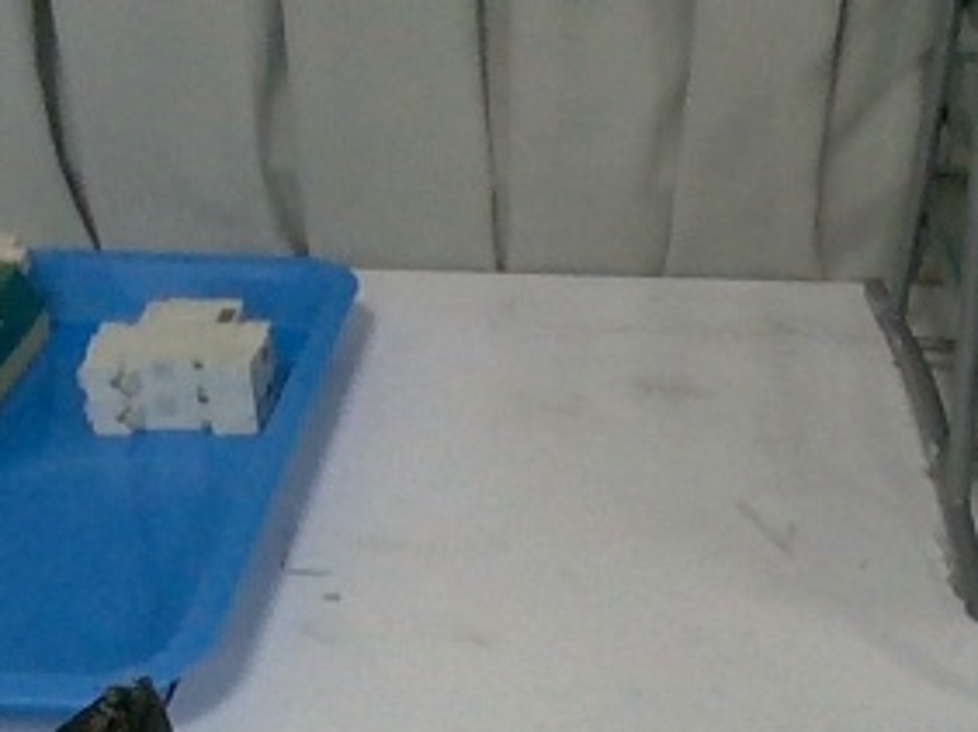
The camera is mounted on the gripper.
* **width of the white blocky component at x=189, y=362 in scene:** 8.1 cm
